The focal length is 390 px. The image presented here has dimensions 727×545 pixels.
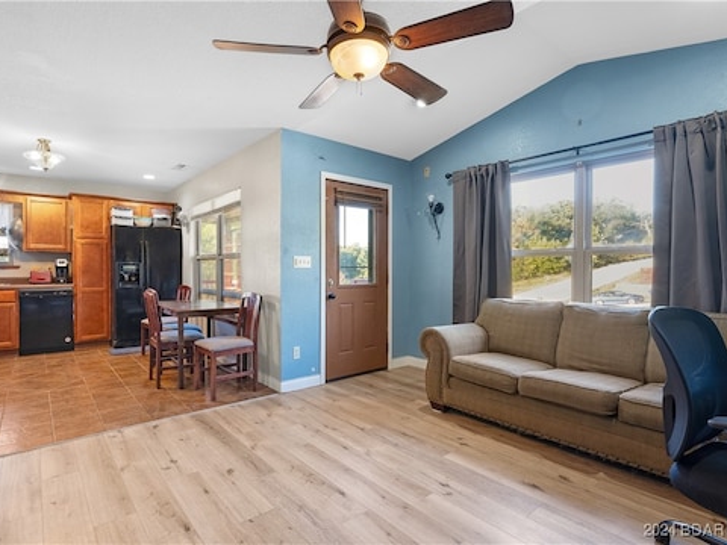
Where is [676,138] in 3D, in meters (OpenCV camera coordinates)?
(2.16, -0.93, 2.81)

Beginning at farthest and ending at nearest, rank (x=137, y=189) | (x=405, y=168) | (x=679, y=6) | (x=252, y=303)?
(x=137, y=189), (x=405, y=168), (x=252, y=303), (x=679, y=6)

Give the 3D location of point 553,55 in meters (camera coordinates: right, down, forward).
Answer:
(1.49, -1.72, 3.16)

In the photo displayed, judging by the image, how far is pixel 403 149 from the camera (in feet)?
14.4

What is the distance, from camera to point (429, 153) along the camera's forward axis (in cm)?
452

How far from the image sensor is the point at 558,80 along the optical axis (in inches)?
137

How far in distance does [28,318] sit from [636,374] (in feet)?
21.7

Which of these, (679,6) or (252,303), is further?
(252,303)

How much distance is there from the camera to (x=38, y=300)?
4.90 m

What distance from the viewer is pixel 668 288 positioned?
285cm

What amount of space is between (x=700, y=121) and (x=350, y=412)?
10.6 feet

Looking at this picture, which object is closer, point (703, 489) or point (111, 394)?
point (703, 489)

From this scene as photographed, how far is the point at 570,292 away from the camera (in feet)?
11.7

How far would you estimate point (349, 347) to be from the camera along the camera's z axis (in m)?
4.20

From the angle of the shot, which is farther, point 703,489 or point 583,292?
point 583,292

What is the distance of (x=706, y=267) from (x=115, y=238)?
624cm

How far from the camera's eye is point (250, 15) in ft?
7.13

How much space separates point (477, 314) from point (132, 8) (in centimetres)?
352

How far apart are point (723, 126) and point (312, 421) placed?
3.45m

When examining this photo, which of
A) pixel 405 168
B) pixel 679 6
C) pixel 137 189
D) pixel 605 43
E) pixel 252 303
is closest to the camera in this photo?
pixel 679 6

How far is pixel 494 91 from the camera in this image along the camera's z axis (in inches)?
140

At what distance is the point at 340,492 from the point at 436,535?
54cm

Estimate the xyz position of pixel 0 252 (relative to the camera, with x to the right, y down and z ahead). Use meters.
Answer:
(-5.14, -0.29, 5.14)
